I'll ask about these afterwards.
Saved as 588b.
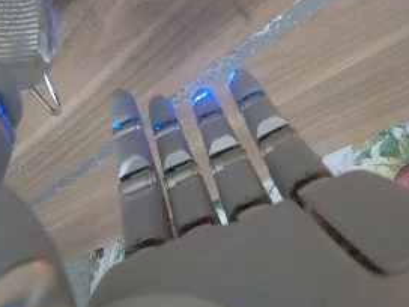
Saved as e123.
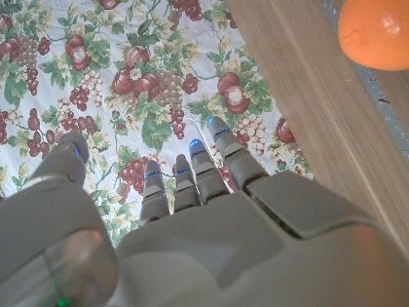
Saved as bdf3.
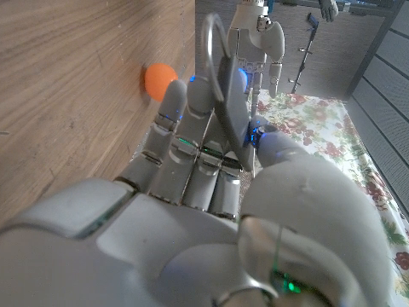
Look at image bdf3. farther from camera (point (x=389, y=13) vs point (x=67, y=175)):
point (x=389, y=13)
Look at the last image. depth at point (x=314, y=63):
182.7 centimeters
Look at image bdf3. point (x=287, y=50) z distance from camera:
180.3 centimeters
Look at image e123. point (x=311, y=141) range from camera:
47.4 centimeters
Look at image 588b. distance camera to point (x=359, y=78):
35.6 centimeters
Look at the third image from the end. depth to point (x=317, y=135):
45.3 centimeters
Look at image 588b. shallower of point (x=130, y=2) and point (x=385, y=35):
point (x=130, y=2)
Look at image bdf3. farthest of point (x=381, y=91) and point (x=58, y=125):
point (x=381, y=91)
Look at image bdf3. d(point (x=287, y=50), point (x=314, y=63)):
30.5 centimeters
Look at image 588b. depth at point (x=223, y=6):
25.7 centimeters
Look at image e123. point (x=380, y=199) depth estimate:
36.1 centimeters
